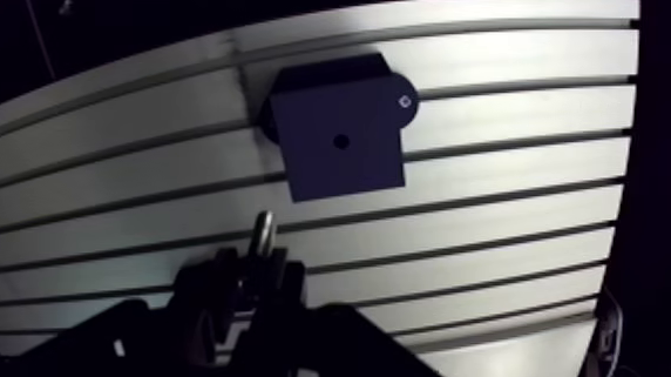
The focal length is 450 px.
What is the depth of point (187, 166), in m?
0.354
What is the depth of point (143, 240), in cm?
39.3
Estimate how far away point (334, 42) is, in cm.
30.9
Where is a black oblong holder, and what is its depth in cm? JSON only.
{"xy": [340, 107], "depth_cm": 26.0}
